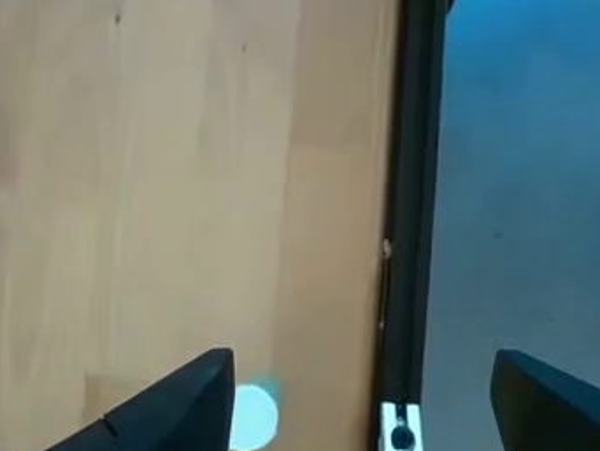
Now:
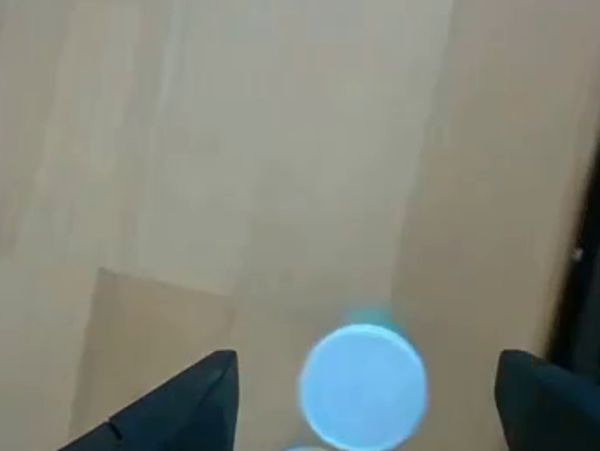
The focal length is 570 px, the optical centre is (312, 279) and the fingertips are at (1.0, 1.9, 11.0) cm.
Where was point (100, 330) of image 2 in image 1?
[91, 414]
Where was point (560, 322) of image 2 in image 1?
[375, 369]
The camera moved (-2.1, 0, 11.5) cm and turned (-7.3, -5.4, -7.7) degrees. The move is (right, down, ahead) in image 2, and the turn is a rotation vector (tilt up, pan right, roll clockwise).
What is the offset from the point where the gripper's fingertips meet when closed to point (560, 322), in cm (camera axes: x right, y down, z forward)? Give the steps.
Same point in image 1: (375, 369)
Lens distortion: small
Corrected for the turn = (375, 369) rotated by (7.3, 5.4, 7.7) degrees = (421, 308)
Shift in x = 421 - 560 = -139 px
Pixels from centre = 421 - 312 = 109 px
Depth = (focal length × move right - pixels from centre × move ahead) / shift = (570 × (-2.1) - 109 × 11.5) / (-139) = (-1197 - 1253.5) / (-139) = -2450.5 / (-139) = 17.6 cm
Right of the camera = (x - centre x) × depth / focal length = (560 - 312) × 17.6 / 570 = 7.7 cm
Down from the camera = (y - centre y) × depth / focal length = (322 - 279) × 17.6 / 570 = 1.3 cm
Offset = (right, down, depth) - fingertips = (7.7, 1.3, 17.6) - (1.0, 1.9, 11.0) = (6.7, -0.6, 6.6) cm
Between the fingers? no
